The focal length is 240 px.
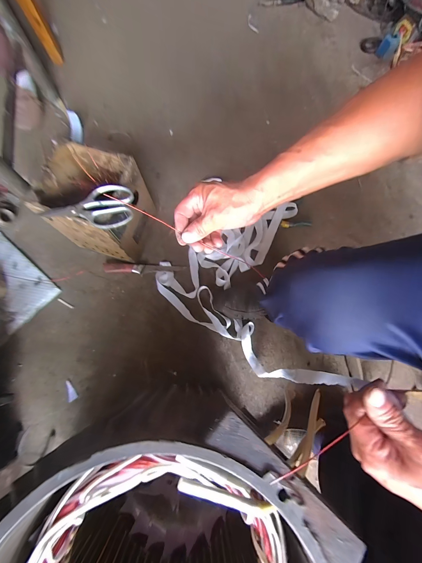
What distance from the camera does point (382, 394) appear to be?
225 mm

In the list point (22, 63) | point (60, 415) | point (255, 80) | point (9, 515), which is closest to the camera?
point (9, 515)

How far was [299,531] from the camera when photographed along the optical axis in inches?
8.77

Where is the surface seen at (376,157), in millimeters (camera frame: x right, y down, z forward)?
(204, -151, 300)

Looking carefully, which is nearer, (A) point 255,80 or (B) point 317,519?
(B) point 317,519

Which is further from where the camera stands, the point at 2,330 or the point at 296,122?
the point at 296,122

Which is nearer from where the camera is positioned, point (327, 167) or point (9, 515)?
point (9, 515)

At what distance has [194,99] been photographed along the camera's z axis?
98.1cm

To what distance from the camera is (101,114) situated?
927 mm

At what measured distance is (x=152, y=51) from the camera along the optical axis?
1.035 metres

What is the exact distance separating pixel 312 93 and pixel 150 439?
3.879 feet

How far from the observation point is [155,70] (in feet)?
3.484

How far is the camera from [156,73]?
106.9 centimetres

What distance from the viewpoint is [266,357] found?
2.255 ft

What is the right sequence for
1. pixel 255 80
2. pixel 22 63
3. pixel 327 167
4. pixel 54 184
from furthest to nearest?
pixel 255 80, pixel 22 63, pixel 54 184, pixel 327 167

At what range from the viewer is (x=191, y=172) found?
2.700ft

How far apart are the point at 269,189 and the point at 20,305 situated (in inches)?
29.81

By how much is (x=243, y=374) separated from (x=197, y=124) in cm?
81.4

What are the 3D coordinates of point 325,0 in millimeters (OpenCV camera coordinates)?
(471, -1157, 1006)

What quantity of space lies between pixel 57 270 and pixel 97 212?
0.339 metres

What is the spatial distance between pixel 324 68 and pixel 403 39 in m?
0.276

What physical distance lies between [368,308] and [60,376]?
2.431 ft

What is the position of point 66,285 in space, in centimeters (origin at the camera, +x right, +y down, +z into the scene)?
(-43.0, 1.3, 72.5)
